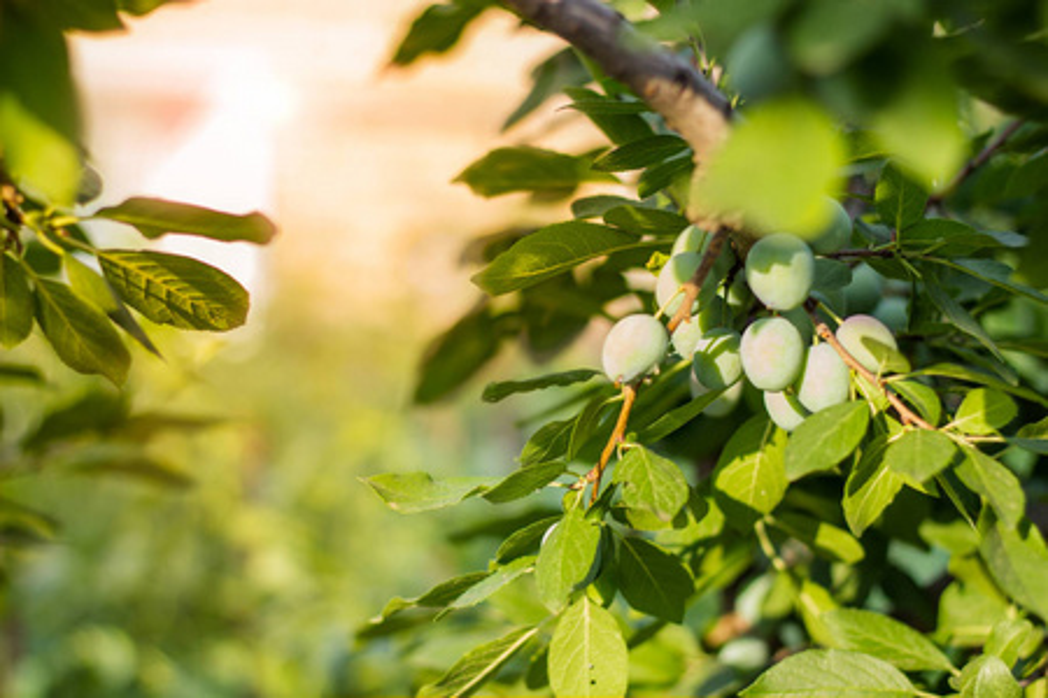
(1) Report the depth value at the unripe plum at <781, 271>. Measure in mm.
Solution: About 565 millimeters.
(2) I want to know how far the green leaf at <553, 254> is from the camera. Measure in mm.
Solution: Depth: 602 millimeters.
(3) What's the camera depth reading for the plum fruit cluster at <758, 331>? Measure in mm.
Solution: Roughly 585 millimeters from the viewpoint.
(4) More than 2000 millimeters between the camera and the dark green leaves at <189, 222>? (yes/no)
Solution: no
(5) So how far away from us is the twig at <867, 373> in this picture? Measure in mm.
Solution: I'd estimate 585 millimeters.
